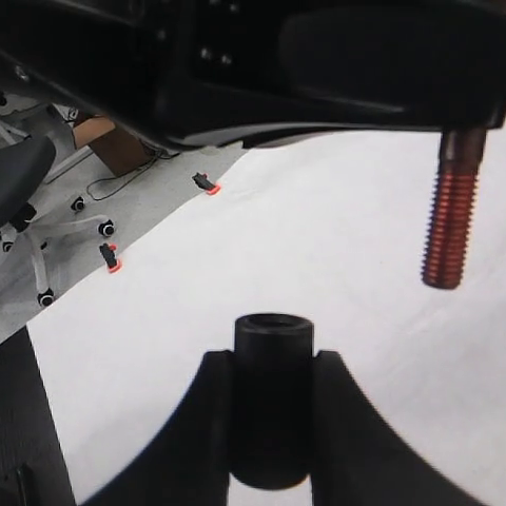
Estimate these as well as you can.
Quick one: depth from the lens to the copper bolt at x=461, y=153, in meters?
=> 0.111
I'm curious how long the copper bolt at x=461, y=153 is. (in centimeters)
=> 3.5
